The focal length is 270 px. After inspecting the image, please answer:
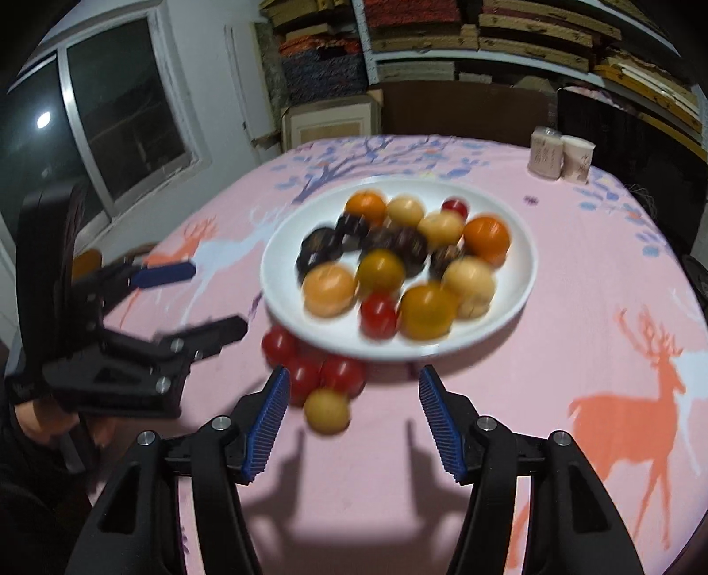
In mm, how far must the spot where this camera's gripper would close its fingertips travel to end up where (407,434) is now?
61

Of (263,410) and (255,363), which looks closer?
(263,410)

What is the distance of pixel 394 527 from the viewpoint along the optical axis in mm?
113

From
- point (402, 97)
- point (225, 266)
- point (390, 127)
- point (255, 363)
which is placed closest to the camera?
point (255, 363)

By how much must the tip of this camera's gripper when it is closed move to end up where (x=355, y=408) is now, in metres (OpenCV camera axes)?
(-0.001, 0.035, 0.042)

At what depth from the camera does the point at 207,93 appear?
95.2 cm

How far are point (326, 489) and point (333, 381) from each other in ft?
0.23

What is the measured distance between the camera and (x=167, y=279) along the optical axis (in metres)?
0.19

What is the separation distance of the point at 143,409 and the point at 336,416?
10.7cm

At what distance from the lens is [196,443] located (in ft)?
0.21

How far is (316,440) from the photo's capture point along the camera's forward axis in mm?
160

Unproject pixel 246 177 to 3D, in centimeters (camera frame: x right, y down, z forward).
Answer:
(-25.1, -28.5, 54.4)

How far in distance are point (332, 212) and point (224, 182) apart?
52.17 inches

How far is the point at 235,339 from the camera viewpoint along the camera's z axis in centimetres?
15.0

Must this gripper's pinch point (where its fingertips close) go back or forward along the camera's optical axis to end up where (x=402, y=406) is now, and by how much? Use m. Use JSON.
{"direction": "forward", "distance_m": 0.039}

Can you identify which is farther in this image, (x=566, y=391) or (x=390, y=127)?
(x=390, y=127)

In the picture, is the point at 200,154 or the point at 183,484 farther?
the point at 200,154

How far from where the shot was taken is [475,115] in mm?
961

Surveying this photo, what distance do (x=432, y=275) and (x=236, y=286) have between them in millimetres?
206

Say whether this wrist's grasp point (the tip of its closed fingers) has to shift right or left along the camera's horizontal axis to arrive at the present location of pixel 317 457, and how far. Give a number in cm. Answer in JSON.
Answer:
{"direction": "left", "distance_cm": 2.5}

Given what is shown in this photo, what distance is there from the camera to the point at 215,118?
1073 millimetres

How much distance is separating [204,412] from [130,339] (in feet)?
0.34

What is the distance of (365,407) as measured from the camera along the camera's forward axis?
171 mm

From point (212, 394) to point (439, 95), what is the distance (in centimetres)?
141.3

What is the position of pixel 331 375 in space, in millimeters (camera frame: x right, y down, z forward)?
(-15, 46, 166)

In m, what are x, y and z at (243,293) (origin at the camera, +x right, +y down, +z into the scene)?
(-0.120, -0.009, 0.272)

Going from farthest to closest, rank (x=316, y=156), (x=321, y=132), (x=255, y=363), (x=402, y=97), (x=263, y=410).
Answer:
1. (x=321, y=132)
2. (x=402, y=97)
3. (x=316, y=156)
4. (x=255, y=363)
5. (x=263, y=410)
